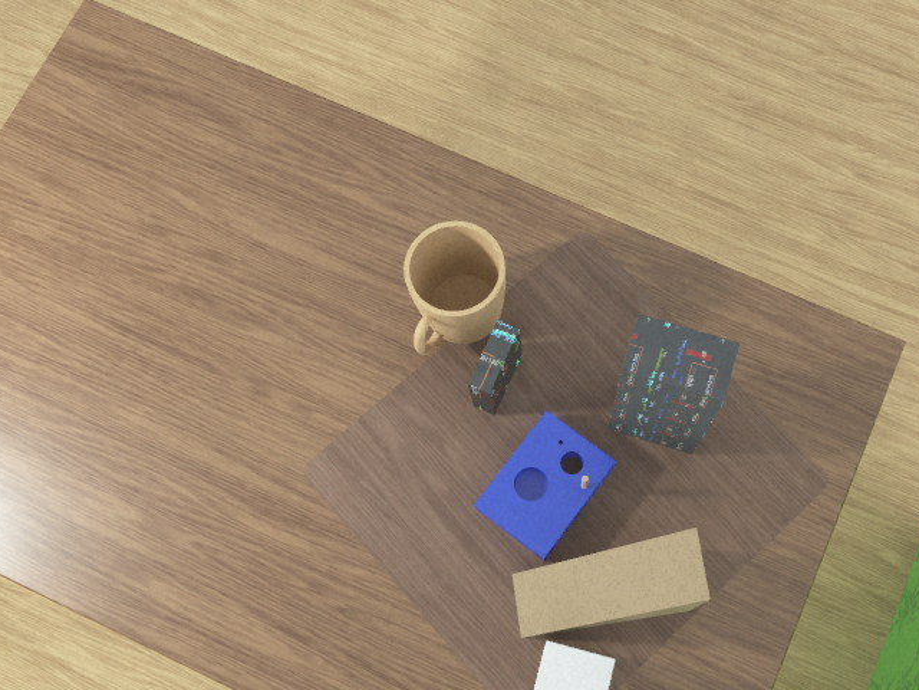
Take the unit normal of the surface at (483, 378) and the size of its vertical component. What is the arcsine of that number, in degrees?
90 degrees

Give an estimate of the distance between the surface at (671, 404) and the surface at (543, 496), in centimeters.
18 centimeters

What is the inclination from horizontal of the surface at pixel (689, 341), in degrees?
0 degrees

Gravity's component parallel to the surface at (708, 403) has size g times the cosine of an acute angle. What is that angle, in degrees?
1 degree

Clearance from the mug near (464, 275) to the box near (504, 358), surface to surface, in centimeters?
1 centimeter

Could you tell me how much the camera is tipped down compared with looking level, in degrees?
73 degrees

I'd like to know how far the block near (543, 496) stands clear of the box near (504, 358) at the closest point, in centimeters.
4 centimeters

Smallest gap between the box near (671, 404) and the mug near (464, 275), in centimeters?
13 centimeters

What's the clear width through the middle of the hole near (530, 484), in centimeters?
3 centimeters

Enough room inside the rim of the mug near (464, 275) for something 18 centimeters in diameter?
nope

